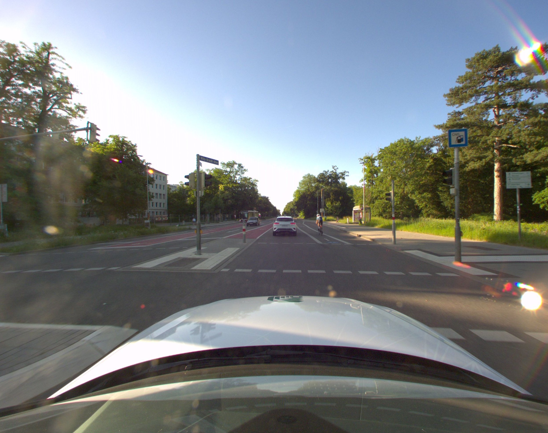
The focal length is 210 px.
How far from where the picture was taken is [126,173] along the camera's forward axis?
27.9 m

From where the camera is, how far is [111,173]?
1249 inches

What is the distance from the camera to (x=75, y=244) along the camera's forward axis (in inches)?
595

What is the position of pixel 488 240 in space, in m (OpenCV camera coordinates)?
(10.98, 1.21, 10.54)

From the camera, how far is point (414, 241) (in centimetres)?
1135

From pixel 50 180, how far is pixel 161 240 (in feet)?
44.6

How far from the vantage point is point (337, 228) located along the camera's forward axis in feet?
81.3

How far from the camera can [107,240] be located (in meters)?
17.5

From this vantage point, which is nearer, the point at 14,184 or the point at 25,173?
the point at 25,173

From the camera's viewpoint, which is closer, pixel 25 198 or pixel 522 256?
pixel 522 256

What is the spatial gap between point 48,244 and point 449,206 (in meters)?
58.1

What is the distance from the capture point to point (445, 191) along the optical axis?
138 feet

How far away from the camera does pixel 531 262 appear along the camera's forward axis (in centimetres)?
619

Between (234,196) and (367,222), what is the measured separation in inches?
2212

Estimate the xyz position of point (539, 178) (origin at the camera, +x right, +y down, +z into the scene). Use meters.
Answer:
(39.18, -5.45, 29.97)

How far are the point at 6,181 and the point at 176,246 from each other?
68.9 ft

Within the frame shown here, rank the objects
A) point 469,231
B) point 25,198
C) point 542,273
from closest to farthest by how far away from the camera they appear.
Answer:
point 542,273, point 469,231, point 25,198

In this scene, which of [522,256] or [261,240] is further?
[261,240]

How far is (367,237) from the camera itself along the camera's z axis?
1413 cm

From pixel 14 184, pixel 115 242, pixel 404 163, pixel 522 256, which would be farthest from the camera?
pixel 404 163

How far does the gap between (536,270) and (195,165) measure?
11.1 metres

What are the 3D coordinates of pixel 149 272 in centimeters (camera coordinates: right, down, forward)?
(-343, 152, 606)

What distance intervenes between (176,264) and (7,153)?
22.4 m
